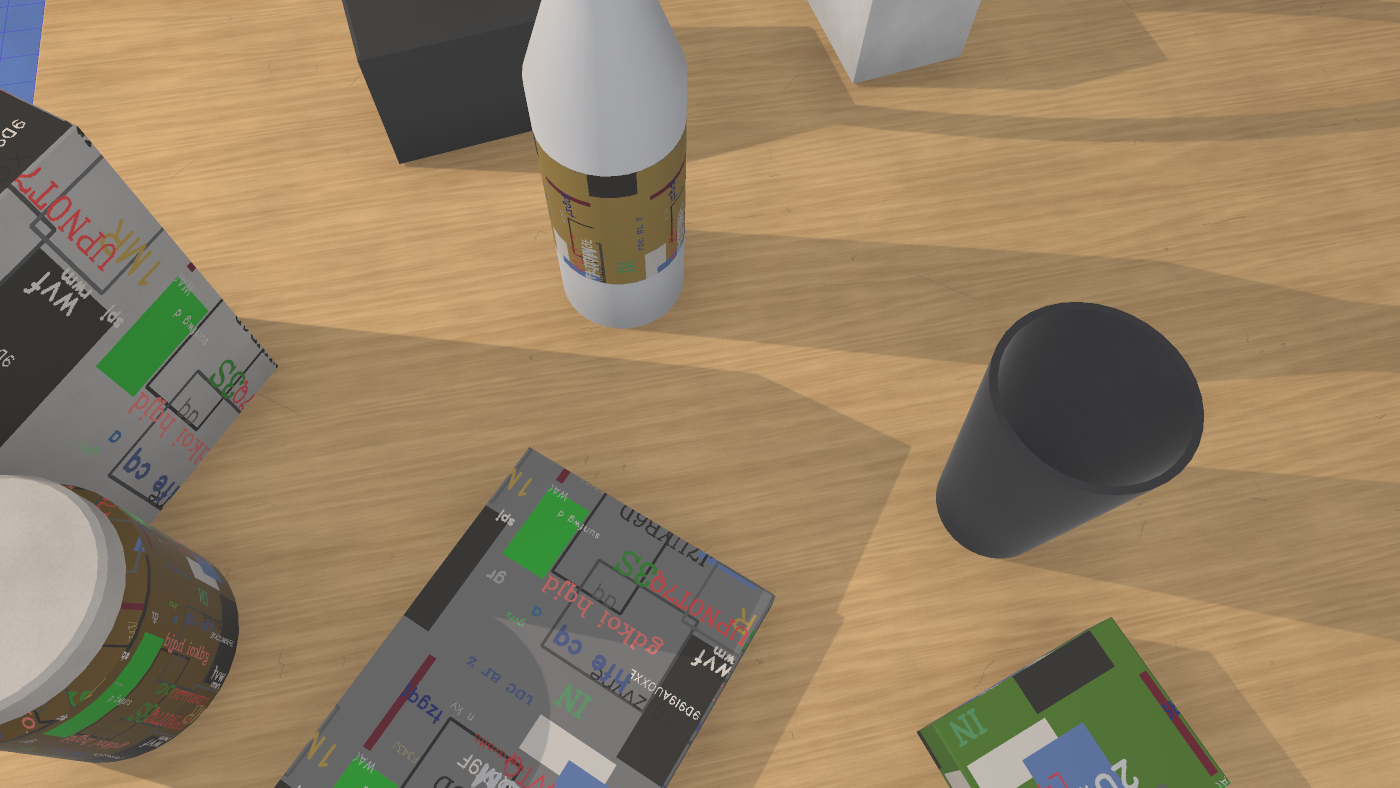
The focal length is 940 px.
Between the box at pixel (1073, 726) and pixel (269, 363), the greater distance from the camera belongs to pixel (269, 363).
When pixel (393, 362) and the cup at pixel (1075, 420) are compared by camera distance, the farther is pixel (393, 362).
Pixel (222, 639) appears at a camera distance of 0.367 meters.
